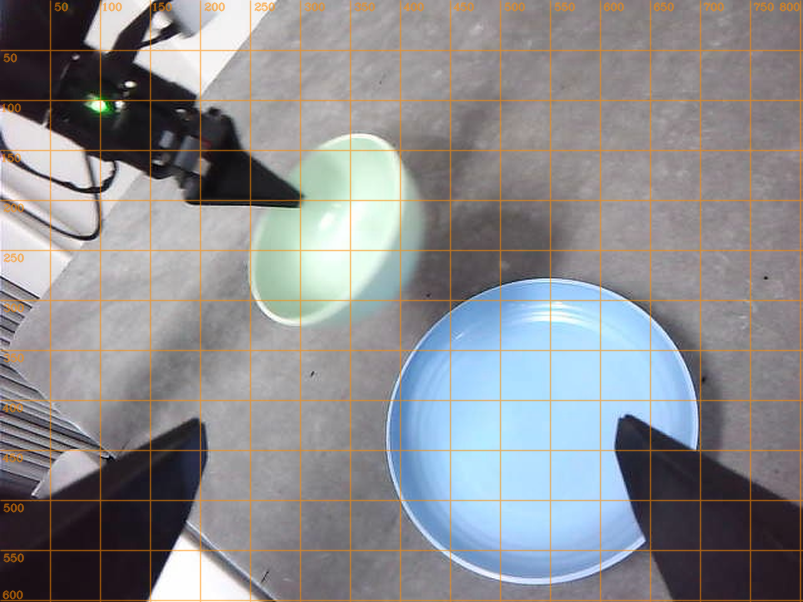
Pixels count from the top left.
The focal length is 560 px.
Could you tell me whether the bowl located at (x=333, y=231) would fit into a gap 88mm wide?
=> No
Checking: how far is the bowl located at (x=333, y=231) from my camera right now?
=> 432mm
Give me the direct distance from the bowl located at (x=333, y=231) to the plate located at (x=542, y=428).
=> 209mm
